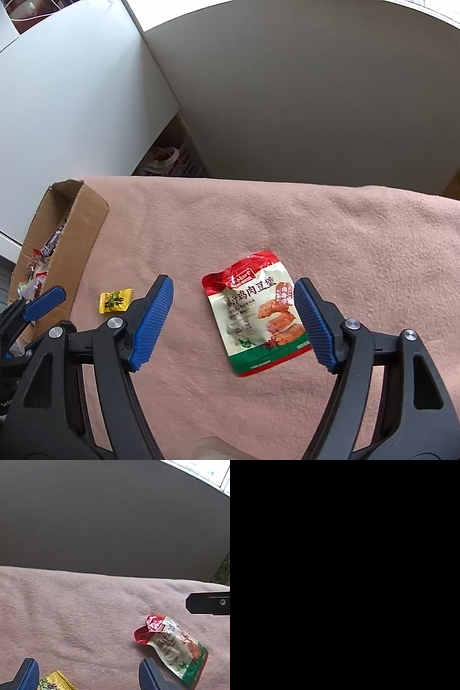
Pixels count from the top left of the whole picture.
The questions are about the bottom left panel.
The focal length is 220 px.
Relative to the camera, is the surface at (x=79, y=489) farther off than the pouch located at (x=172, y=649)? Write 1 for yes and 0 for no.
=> 1
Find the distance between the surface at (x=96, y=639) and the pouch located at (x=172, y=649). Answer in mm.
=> 89
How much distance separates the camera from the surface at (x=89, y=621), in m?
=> 0.242
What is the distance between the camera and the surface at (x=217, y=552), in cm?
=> 91.0
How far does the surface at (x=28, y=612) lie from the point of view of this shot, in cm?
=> 22.2
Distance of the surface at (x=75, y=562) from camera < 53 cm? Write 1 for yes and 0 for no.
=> 0
